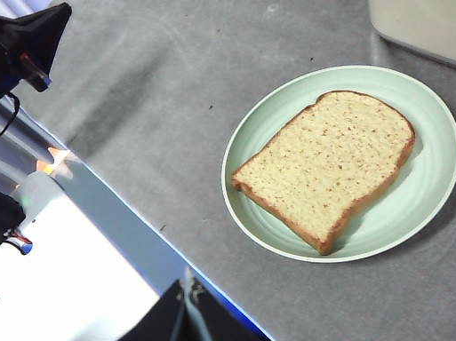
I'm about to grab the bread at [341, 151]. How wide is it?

141 millimetres.

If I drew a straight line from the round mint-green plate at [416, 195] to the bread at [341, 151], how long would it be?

70 millimetres.

